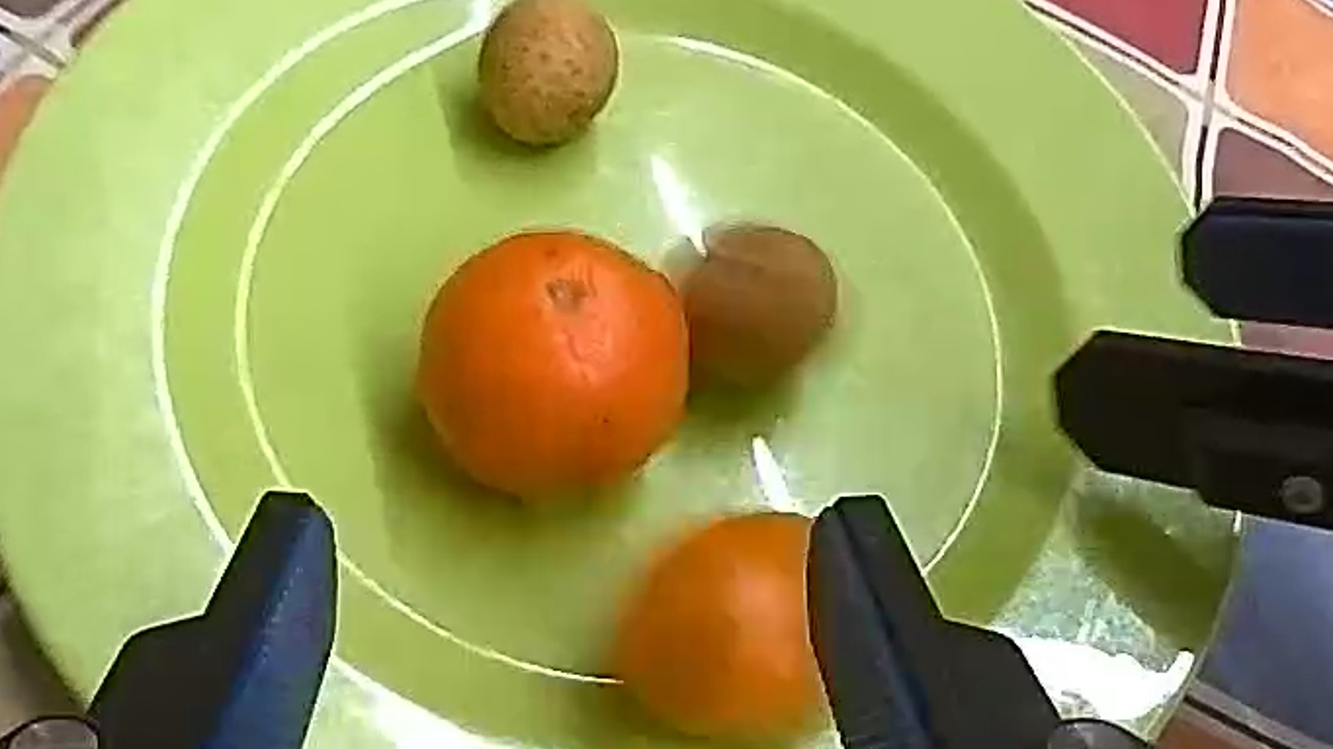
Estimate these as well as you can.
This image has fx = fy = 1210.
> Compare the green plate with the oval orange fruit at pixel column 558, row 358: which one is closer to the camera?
The oval orange fruit.
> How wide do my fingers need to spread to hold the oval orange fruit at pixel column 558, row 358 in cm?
3.9 cm.
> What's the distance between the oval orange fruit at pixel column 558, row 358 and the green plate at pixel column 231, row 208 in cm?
7.2 cm.
